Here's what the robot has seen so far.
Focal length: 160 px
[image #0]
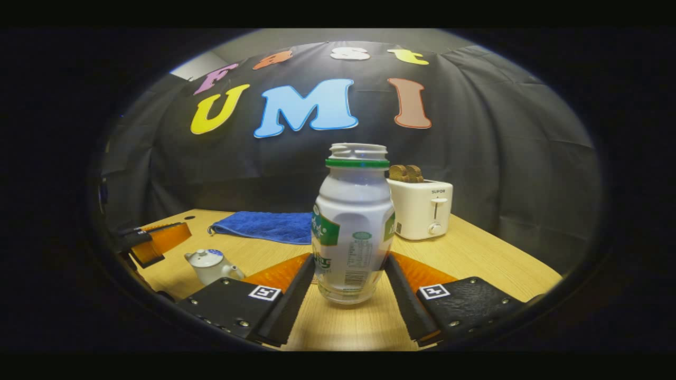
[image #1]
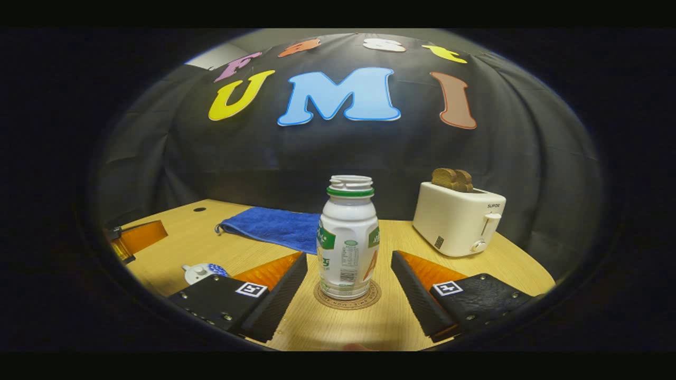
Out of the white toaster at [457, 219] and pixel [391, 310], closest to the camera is pixel [391, 310].
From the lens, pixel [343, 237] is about 5.5 in away.
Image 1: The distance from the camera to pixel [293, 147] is 17.0 in.
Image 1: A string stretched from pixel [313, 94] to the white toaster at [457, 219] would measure 19.8 in.
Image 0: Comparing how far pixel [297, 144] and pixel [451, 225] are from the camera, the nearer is pixel [451, 225].
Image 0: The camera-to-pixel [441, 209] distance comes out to 11.2 in.
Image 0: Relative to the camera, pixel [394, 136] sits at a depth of 18.0 in.
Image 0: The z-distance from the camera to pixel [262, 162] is 19.4 in.
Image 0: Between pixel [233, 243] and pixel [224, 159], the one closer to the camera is pixel [233, 243].
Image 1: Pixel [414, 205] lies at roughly 17.5 in from the camera.
